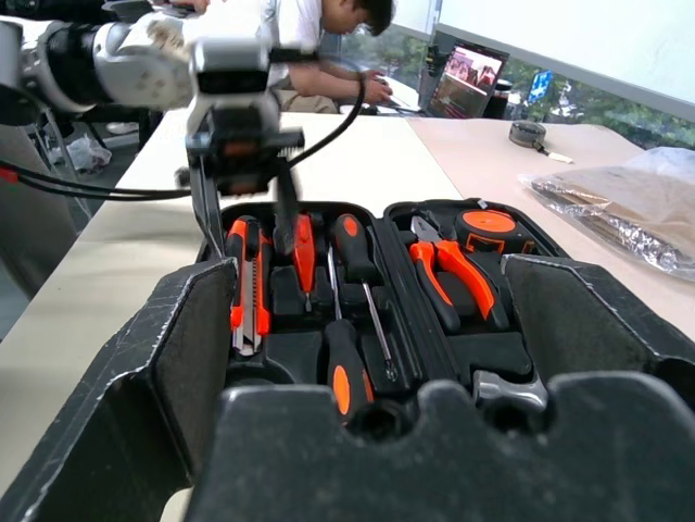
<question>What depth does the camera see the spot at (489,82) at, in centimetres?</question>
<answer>105.6</answer>
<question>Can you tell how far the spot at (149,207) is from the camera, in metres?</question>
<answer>0.435</answer>
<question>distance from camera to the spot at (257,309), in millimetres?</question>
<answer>290</answer>
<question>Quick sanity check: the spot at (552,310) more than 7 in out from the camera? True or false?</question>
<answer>false</answer>
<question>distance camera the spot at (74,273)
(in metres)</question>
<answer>0.341</answer>
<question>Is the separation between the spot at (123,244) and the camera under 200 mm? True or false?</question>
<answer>false</answer>
